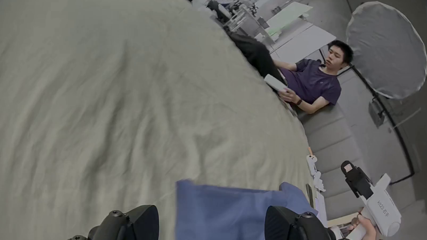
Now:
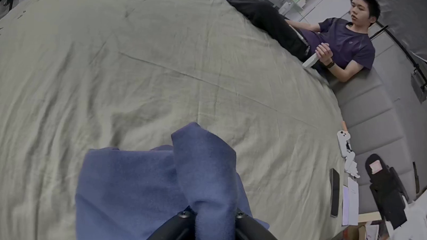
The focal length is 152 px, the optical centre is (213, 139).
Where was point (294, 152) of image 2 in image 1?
[288, 171]
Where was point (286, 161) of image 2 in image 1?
[286, 178]
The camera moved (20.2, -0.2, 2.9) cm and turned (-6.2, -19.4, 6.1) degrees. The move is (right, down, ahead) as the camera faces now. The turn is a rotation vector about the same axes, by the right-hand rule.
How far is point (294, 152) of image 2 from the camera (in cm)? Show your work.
Same point in image 1: (288, 171)
Lens distortion: too large to triangulate
Depth ≈ 32.7 cm
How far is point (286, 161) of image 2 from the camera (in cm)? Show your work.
Same point in image 1: (286, 178)
Lens distortion: too large to triangulate
Depth ≈ 30.1 cm
